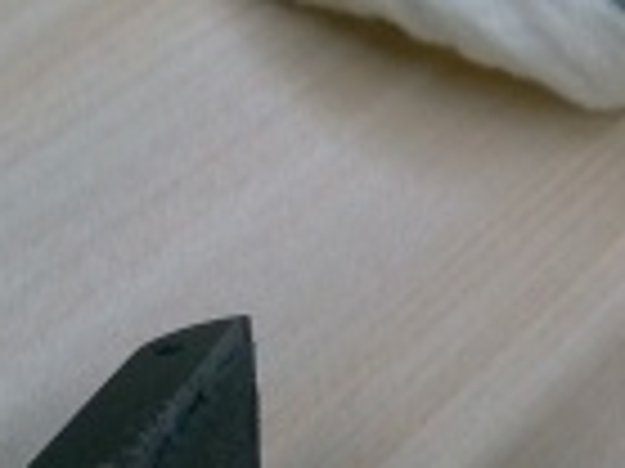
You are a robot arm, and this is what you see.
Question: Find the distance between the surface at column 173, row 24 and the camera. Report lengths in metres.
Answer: 0.151

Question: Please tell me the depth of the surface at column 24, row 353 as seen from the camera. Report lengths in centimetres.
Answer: 12.5

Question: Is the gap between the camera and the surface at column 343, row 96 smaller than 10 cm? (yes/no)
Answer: No

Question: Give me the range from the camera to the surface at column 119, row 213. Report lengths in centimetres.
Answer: 13.5

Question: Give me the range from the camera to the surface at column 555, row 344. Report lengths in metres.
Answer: 0.136

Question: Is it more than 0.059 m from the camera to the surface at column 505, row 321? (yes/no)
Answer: Yes

